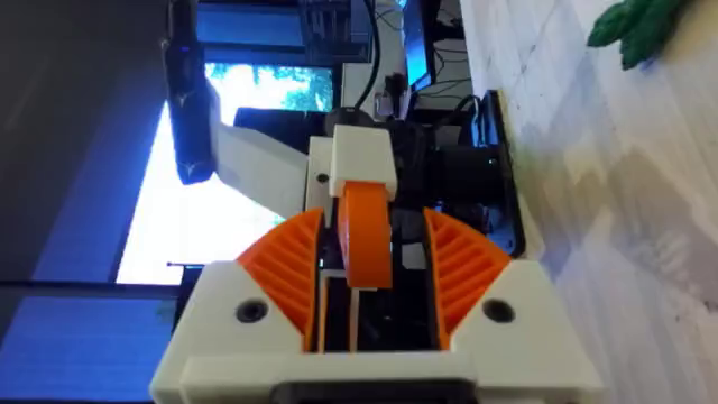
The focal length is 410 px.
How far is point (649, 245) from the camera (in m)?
0.23
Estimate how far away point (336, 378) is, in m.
0.09
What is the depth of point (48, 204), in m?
2.30
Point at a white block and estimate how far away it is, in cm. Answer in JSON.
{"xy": [362, 156], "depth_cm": 21.9}
